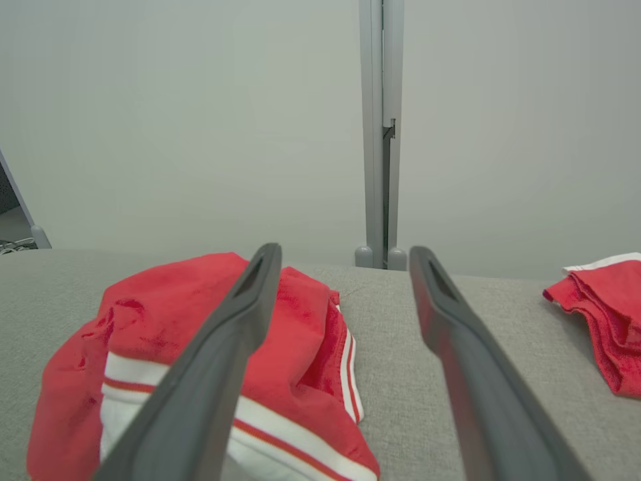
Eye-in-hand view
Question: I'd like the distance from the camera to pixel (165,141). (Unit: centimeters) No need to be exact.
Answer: 71

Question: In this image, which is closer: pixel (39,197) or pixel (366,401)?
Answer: pixel (366,401)

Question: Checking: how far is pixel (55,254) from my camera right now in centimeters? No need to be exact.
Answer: 52

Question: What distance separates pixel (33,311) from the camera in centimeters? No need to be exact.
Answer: 37

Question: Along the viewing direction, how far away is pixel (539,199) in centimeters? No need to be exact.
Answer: 54

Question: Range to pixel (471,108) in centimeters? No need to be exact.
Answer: 51

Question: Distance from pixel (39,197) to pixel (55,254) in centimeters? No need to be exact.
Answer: 55

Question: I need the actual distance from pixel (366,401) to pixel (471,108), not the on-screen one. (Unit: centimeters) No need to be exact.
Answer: 48

